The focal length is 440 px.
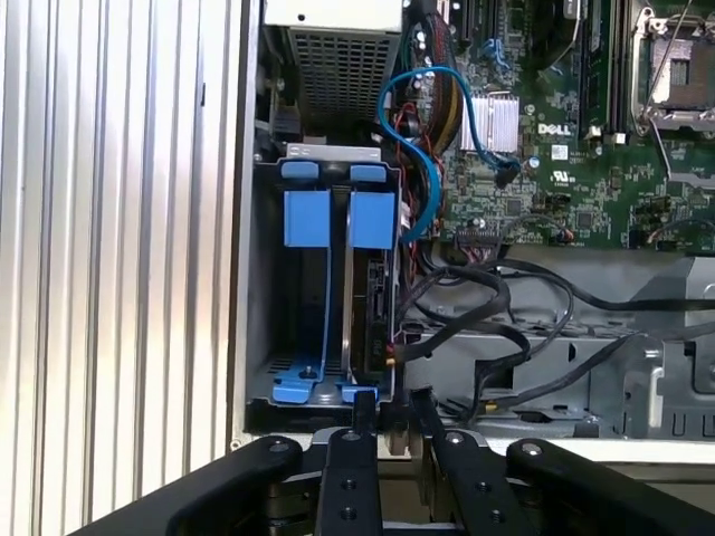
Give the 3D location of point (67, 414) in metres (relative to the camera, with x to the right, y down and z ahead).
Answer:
(-0.228, 0.111, 0.345)

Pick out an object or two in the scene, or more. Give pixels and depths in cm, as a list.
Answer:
- disk (366, 296): 21.3 cm

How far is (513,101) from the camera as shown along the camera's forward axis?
342 mm

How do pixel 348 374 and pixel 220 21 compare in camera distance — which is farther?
pixel 220 21

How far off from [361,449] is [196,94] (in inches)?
13.16

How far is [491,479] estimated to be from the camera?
0.090 meters

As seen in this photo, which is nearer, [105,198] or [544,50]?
[544,50]

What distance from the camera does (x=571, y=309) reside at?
354 millimetres

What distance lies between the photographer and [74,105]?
1.129 feet

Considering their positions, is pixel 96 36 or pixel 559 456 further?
pixel 96 36

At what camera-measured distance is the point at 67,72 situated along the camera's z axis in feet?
1.129

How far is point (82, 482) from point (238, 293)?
0.898 ft

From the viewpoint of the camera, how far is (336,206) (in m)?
0.219

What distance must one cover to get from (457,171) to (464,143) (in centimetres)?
2.2

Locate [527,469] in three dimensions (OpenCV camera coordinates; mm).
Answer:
(38, 43, 97)

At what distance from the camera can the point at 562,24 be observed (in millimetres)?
282

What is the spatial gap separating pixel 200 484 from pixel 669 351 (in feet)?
0.968

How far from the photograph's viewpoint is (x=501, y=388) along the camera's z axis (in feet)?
0.874
